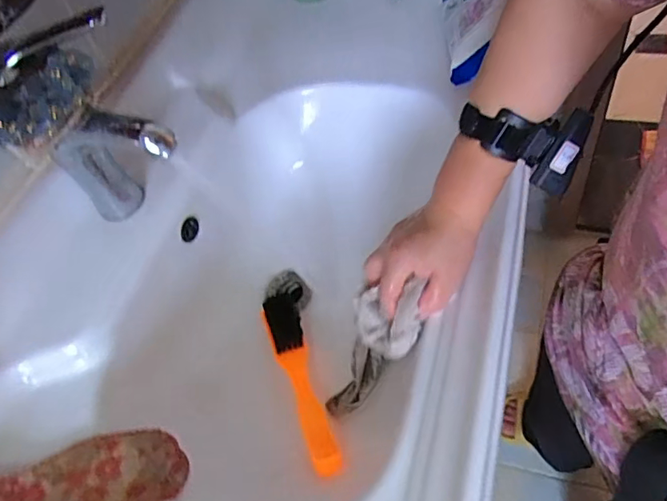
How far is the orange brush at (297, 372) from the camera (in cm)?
53.5
